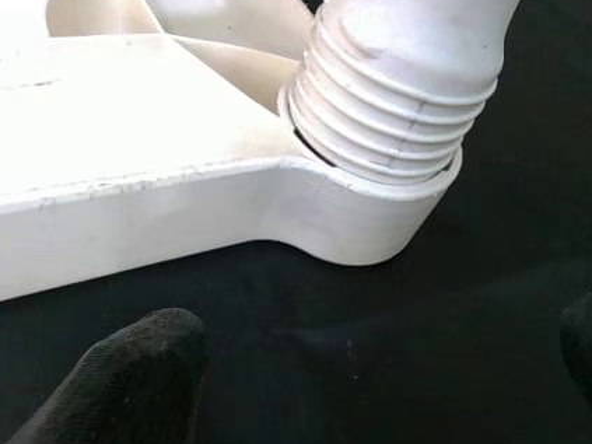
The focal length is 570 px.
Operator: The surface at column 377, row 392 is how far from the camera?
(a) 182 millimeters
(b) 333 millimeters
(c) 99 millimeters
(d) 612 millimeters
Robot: a
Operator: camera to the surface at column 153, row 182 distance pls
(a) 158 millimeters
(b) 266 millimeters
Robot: a
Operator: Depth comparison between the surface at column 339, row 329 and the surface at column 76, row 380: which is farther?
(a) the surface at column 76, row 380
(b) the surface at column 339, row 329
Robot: b
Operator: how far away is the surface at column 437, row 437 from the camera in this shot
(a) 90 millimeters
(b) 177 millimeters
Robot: b
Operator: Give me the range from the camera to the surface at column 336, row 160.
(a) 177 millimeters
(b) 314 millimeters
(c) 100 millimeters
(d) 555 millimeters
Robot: a
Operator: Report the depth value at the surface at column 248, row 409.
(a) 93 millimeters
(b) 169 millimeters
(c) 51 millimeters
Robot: b
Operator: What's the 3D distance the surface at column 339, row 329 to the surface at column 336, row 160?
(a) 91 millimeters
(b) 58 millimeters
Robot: b
